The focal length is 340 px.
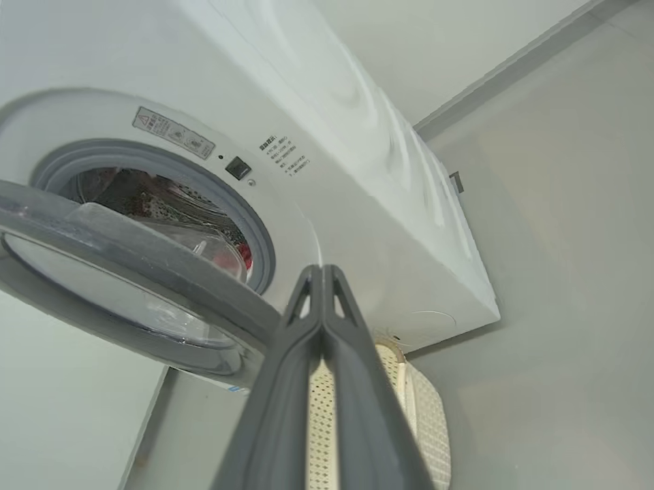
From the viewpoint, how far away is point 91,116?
343 millimetres

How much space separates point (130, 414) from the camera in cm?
108.6

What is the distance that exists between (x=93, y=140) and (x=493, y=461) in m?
0.631

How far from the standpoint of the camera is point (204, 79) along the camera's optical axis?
0.305 m

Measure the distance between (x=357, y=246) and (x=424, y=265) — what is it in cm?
9.3

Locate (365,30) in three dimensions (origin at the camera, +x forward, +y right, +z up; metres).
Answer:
(0.802, 0.087, 0.485)

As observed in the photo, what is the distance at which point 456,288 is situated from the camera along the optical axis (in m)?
0.473

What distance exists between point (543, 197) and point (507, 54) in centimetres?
38.6

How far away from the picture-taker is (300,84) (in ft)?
1.097

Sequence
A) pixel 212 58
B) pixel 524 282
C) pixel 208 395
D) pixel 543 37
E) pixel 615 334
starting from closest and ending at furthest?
1. pixel 212 58
2. pixel 615 334
3. pixel 524 282
4. pixel 543 37
5. pixel 208 395

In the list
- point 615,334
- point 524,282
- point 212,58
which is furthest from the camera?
point 524,282

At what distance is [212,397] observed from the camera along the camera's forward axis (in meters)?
1.052

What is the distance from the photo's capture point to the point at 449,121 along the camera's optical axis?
946 mm

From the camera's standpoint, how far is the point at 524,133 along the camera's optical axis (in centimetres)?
80.0

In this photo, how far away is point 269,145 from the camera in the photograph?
0.345 meters

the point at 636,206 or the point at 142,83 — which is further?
the point at 636,206

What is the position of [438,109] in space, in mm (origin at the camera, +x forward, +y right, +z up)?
(920, 289, 353)

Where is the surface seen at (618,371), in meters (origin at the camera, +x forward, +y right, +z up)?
(0.411, 0.362, -0.156)

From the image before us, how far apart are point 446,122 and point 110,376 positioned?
1327 millimetres

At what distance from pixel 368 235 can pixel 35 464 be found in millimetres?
1199

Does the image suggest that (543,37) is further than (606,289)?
Yes

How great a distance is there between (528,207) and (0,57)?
31.03 inches

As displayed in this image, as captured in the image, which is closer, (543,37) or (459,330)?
(459,330)
